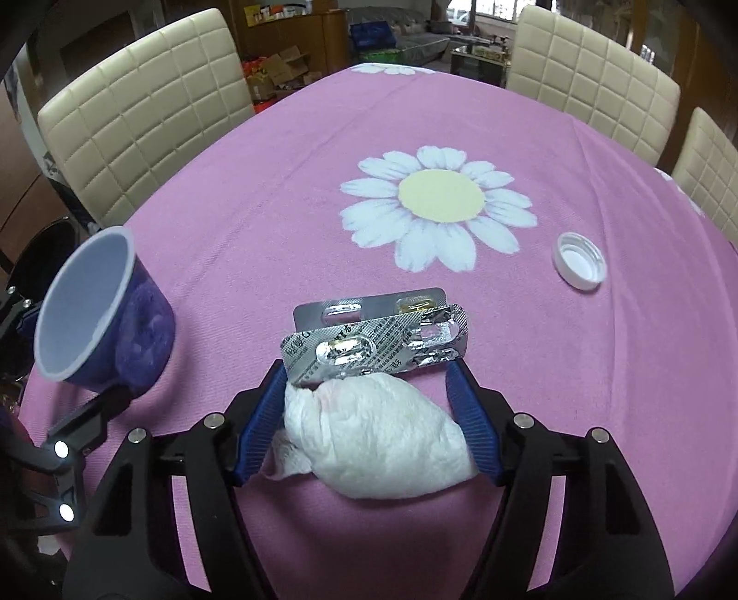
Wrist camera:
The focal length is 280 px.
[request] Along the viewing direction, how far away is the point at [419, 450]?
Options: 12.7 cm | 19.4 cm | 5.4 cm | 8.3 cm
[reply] 8.3 cm
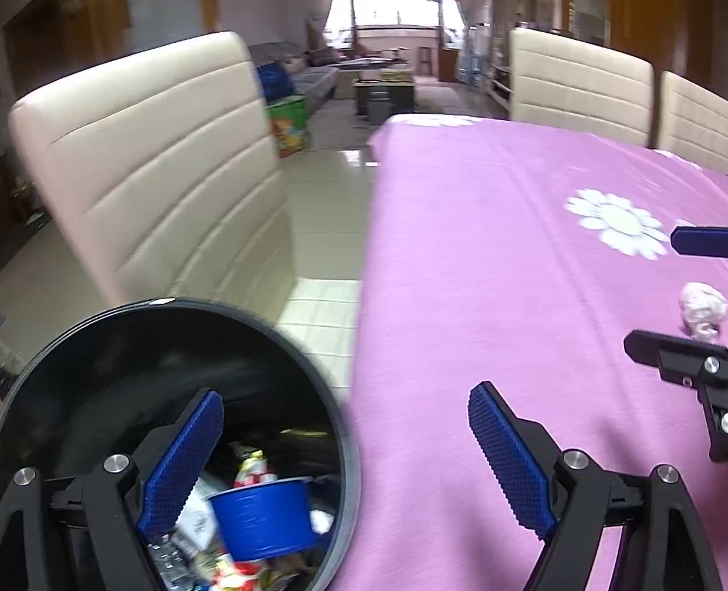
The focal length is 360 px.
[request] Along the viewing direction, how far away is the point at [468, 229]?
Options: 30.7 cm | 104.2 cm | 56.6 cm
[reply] 30.7 cm
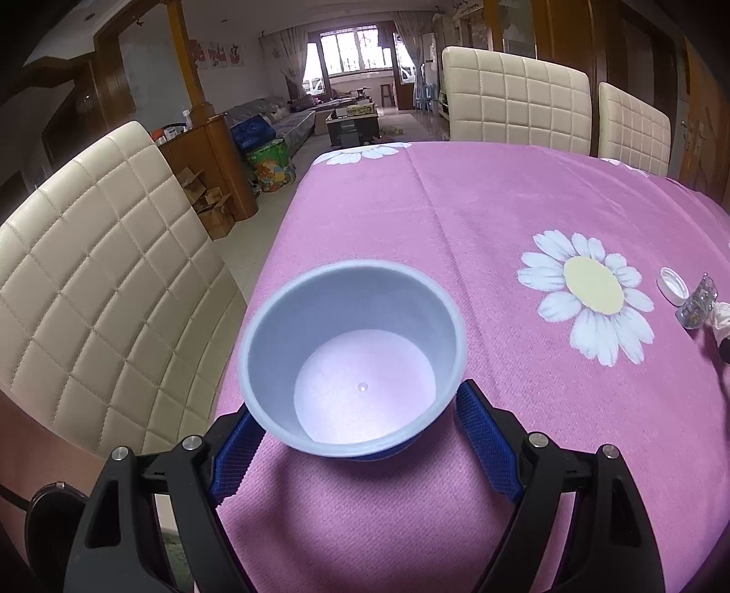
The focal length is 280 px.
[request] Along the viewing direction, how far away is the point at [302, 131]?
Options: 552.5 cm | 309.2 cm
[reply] 309.2 cm
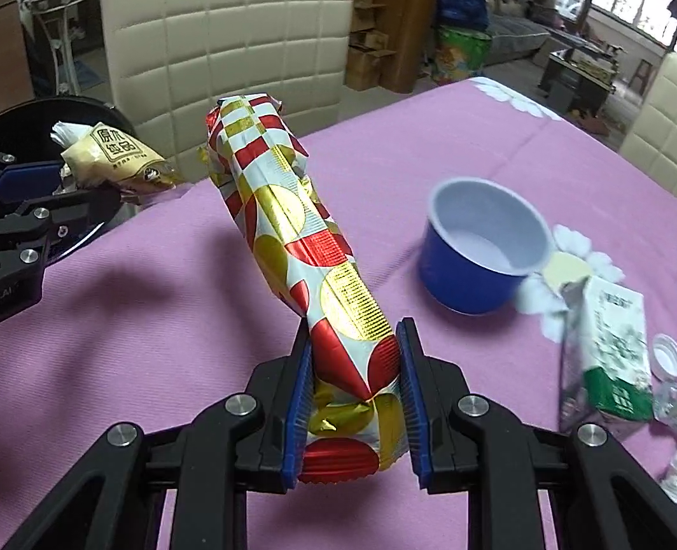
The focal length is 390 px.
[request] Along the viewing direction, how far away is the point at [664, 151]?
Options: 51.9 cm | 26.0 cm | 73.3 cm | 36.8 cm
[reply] 51.9 cm
